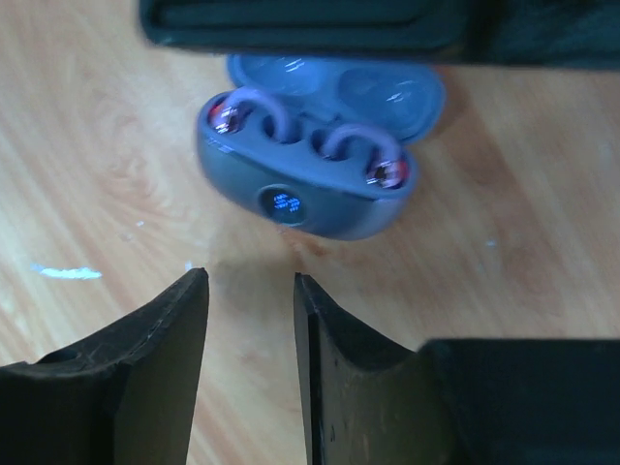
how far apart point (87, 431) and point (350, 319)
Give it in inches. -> 2.4 in
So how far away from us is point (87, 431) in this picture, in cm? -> 5.3 cm
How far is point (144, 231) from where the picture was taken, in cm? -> 15.5 cm
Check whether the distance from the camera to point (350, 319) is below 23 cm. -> yes
